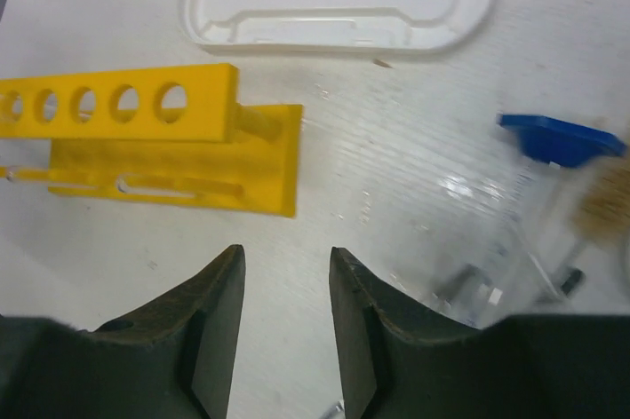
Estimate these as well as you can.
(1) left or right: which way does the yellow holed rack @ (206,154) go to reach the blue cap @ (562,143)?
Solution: right
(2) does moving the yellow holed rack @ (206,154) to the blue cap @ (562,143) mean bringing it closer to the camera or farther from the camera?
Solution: closer
